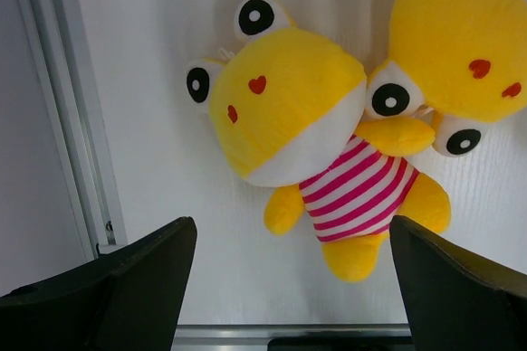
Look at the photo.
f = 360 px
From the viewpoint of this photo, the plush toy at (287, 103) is 204 millimetres away.
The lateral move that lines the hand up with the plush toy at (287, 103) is 3 millimetres left.
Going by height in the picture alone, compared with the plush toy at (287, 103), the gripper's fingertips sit lower.
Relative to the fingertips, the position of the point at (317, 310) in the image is lower.
